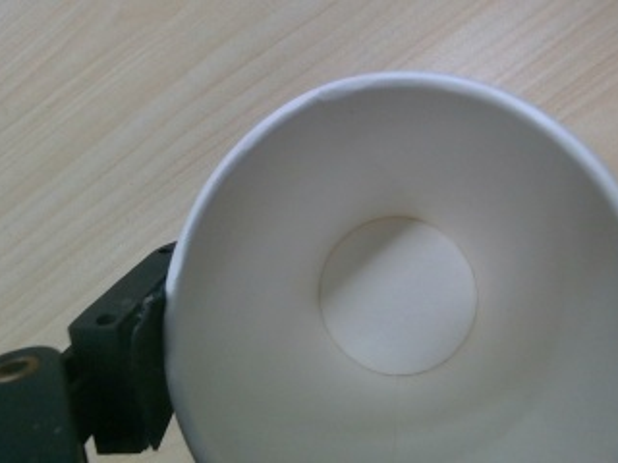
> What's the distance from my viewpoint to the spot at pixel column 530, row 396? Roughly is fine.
Roughly 75 millimeters.
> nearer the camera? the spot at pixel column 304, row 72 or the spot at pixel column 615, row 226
Looks like the spot at pixel column 615, row 226.
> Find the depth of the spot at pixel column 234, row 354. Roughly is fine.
It's roughly 83 millimeters from the lens.
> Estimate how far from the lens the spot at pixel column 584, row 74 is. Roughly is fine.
About 147 millimeters from the camera.
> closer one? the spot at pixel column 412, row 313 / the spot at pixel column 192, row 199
Looks like the spot at pixel column 412, row 313.
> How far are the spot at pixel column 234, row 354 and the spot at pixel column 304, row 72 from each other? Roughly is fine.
Close to 124 millimeters.
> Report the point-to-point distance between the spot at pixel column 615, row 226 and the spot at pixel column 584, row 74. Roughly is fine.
119 millimeters
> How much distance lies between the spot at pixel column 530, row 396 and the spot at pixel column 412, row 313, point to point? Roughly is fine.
I'd say 71 millimeters.
